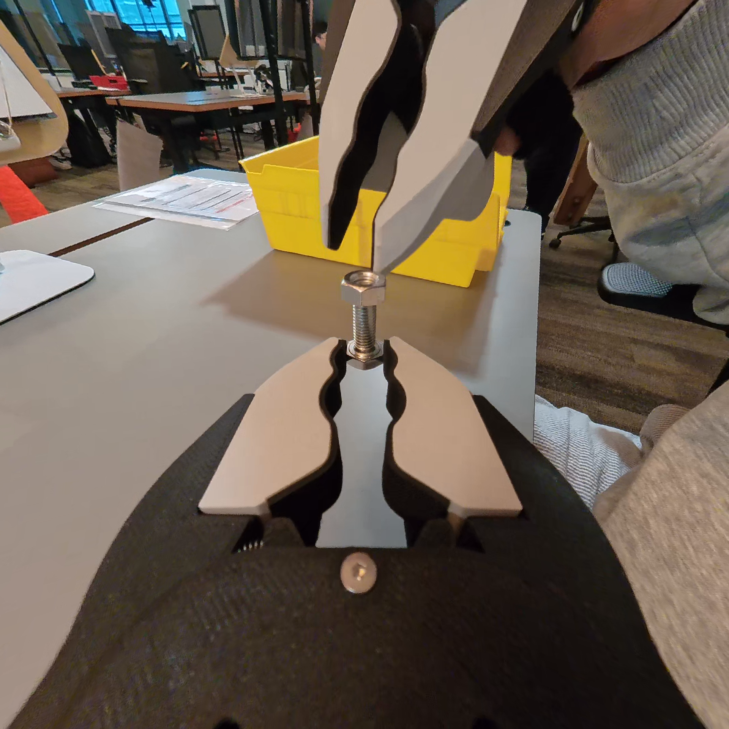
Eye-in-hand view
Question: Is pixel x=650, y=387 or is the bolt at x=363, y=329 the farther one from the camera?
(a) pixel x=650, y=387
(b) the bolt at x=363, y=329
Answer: (a)

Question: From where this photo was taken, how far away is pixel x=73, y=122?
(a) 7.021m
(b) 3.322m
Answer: (b)

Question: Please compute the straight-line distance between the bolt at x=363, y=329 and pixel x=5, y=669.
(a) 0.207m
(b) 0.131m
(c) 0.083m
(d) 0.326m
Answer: (a)

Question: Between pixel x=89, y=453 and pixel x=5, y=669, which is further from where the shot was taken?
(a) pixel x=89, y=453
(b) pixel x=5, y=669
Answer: (a)

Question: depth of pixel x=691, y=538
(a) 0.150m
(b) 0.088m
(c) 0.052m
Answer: (a)

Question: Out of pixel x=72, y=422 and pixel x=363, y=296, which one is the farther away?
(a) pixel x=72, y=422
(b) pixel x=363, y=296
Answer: (a)

